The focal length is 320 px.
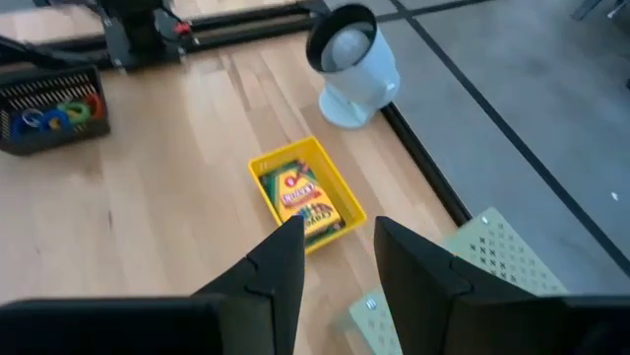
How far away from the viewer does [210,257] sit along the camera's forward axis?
0.441m

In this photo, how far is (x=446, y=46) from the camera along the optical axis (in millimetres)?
2211

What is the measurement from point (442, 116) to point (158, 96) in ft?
5.547

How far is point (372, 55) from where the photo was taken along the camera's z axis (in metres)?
0.443

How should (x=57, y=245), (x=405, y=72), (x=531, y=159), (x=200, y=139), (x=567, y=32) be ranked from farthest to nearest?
(x=567, y=32), (x=405, y=72), (x=531, y=159), (x=200, y=139), (x=57, y=245)

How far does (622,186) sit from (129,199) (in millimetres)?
2405

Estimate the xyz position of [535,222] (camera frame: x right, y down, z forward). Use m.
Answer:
(1.119, 0.233, 1.602)

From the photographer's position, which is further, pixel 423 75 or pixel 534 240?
pixel 423 75

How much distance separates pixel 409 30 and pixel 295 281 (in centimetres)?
250.9

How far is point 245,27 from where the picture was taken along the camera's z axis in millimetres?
655

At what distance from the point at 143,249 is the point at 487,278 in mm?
462

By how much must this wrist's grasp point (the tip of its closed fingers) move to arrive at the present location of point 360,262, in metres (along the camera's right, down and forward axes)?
(0.058, 0.107, 0.357)

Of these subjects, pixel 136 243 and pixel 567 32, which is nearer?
pixel 136 243

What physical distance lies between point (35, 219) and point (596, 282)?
2.040 meters

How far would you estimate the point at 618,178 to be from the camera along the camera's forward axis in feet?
5.940

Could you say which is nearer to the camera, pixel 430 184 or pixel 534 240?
pixel 430 184

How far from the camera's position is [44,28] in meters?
0.591

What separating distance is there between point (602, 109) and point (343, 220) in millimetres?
2518

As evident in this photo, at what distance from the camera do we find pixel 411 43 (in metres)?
2.178

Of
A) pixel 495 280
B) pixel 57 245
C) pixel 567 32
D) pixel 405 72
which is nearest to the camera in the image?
pixel 495 280

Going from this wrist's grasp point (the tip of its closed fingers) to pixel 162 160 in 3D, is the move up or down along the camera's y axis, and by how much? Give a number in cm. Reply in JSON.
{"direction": "up", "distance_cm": 4.4}

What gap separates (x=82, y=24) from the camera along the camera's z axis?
60.8 cm

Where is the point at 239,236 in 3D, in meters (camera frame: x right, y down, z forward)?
(-0.106, 0.086, 0.460)

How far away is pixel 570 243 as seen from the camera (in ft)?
5.139

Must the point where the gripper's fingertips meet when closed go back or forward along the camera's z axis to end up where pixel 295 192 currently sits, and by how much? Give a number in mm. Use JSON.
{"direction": "forward", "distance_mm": 341}

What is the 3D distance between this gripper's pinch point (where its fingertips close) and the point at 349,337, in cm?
36.5

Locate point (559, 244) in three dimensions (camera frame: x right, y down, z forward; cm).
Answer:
(120.8, 33.3, 155.5)
